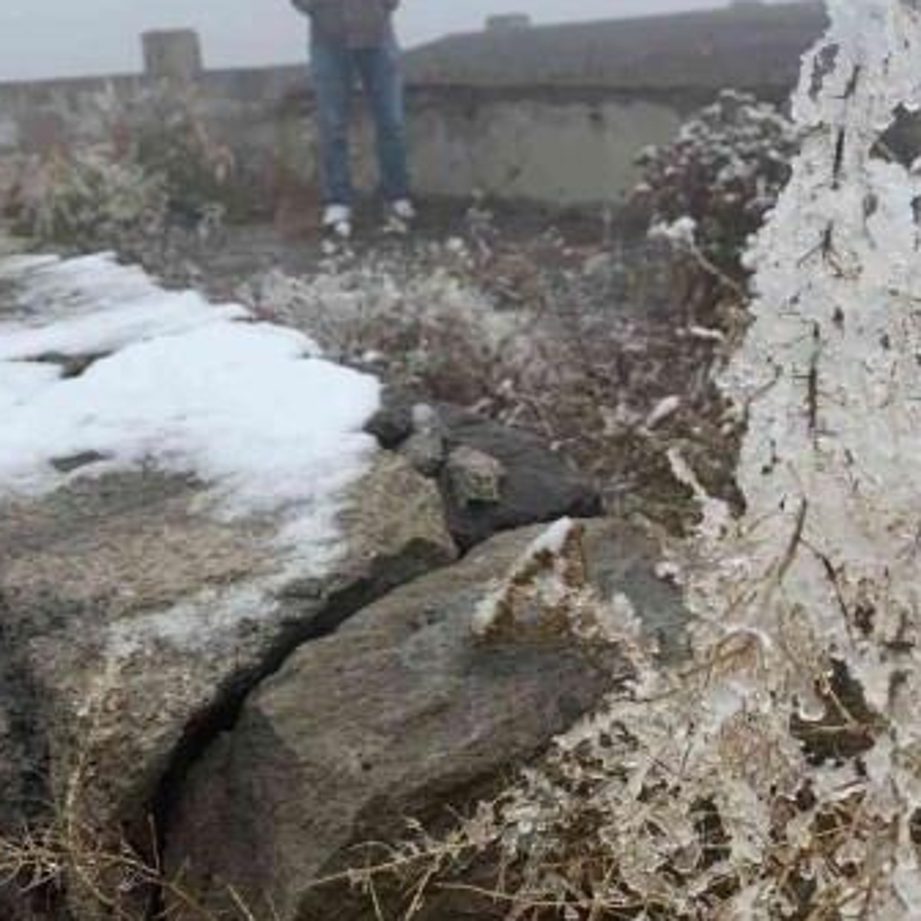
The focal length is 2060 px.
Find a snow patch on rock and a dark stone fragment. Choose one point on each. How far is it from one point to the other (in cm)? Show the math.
Snow patch on rock: at (116, 404), depth ≈ 290.3 cm
Dark stone fragment: at (519, 481), depth ≈ 277.5 cm
Offset in the image plane ≈ 58.4 cm
Depth offset = 290.3 - 277.5 = 12.8 cm
Total distance = √(offset in the image plane² + depth offset²) = √(58.4² + 12.8²) = 59.8 cm
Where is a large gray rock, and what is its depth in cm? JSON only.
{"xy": [119, 634], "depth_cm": 224.1}
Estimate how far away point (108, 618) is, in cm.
226.3
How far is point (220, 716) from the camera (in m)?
2.229
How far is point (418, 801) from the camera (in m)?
2.043
